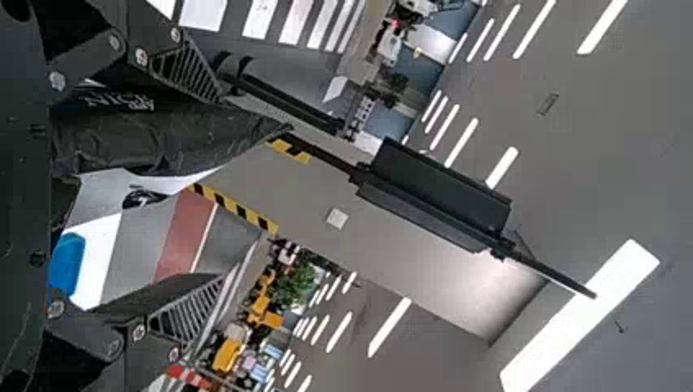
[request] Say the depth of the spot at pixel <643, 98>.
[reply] Its depth is about 2.45 m.
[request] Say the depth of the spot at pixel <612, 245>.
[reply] Its depth is about 2.09 m.
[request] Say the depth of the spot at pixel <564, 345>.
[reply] Its depth is about 2.04 m.
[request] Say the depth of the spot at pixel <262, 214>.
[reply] Its depth is about 2.53 m.
